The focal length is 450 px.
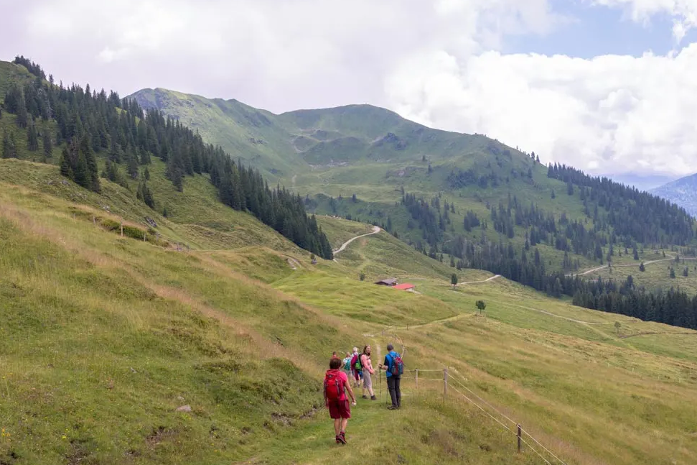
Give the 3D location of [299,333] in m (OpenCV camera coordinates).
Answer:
(-4.20, 8.84, 38.94)

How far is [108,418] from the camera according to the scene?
15.3 m

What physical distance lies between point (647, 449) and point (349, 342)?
2644 cm

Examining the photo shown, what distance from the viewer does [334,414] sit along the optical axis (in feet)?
57.2

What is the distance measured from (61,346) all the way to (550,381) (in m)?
49.1

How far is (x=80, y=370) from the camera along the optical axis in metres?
17.8

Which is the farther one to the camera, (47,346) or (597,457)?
(597,457)

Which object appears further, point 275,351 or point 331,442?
point 275,351

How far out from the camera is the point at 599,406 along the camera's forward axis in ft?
152

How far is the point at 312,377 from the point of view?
88.6ft

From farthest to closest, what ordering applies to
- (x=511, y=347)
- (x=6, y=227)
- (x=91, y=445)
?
(x=511, y=347)
(x=6, y=227)
(x=91, y=445)

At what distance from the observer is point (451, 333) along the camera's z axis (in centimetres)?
6899

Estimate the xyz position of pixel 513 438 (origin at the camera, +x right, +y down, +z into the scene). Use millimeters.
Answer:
(9052, 11309, 24038)

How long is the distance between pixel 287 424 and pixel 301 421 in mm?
844

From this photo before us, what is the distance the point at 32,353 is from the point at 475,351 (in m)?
51.4

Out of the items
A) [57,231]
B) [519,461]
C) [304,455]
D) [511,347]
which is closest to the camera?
[304,455]

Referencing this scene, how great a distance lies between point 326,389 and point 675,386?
7029cm

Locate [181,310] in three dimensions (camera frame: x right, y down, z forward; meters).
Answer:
(-10.44, 4.94, 28.37)

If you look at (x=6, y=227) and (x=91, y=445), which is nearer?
(x=91, y=445)

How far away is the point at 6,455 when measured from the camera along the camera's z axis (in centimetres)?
1208

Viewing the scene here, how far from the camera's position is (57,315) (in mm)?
22200

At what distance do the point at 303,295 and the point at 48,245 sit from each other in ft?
142

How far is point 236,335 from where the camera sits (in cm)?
2791
